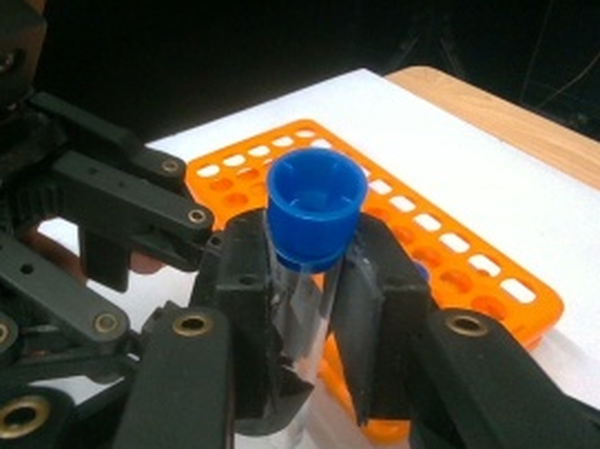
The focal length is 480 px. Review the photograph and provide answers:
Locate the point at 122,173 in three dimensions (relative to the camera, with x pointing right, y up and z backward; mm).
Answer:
(-53, 15, -140)

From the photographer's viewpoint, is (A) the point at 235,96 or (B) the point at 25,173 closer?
(B) the point at 25,173

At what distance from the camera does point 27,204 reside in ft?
0.428

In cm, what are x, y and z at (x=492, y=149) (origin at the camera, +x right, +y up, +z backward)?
(17.4, 6.9, -45.6)

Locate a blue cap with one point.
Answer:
(315,204)

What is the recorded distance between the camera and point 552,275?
341 mm

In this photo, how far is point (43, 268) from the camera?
106 mm

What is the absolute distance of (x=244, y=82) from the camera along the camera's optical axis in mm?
1229

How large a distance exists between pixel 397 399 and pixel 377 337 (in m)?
0.013

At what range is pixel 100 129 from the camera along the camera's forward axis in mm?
146

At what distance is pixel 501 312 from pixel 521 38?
1.429 m

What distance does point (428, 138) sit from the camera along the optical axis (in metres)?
0.471

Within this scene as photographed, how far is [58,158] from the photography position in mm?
137

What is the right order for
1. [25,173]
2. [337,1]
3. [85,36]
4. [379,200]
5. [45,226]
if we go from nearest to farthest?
[25,173], [379,200], [45,226], [85,36], [337,1]

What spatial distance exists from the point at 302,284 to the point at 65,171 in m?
0.088

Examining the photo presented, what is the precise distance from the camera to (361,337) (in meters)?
0.079

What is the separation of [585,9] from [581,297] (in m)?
1.298

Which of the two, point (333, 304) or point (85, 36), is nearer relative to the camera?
point (333, 304)
